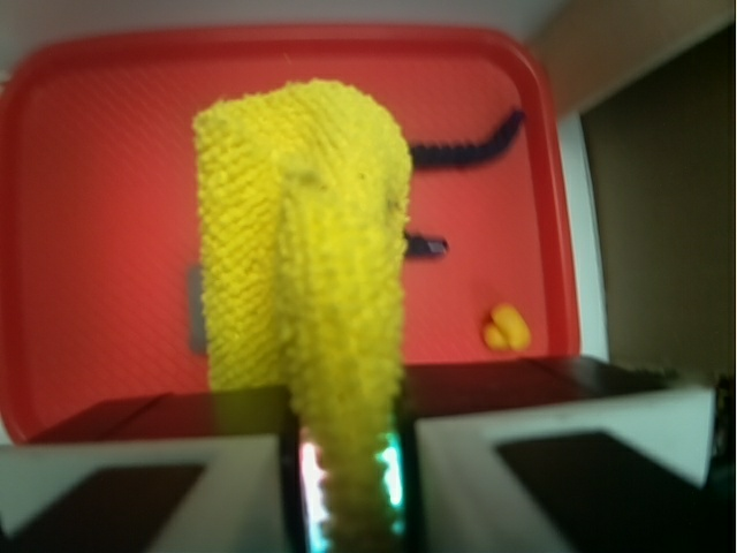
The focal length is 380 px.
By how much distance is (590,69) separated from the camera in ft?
0.754

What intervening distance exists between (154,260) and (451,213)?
0.690ft

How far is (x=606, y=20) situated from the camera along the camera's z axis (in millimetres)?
204

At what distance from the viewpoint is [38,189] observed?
24.6 centimetres

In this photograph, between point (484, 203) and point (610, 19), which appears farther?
point (484, 203)

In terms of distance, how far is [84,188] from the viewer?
0.251 metres

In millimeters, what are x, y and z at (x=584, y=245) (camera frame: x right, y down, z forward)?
(180, -28, 284)

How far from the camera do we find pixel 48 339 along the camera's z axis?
246mm

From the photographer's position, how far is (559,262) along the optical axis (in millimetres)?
269

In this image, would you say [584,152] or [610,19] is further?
[584,152]

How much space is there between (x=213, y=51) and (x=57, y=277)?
19.1cm

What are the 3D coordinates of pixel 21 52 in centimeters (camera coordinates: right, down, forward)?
(-24.0, -16.8, 24.3)

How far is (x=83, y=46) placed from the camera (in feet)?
0.814

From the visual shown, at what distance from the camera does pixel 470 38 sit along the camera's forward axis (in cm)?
26.7

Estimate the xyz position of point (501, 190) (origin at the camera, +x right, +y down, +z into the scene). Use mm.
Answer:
(112, -68, 278)

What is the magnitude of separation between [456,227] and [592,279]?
0.387 feet

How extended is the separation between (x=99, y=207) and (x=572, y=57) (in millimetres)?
337

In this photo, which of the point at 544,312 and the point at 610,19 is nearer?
the point at 610,19

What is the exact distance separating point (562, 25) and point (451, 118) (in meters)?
0.094

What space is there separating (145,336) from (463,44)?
12.15 inches

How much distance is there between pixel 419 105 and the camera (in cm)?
27.5
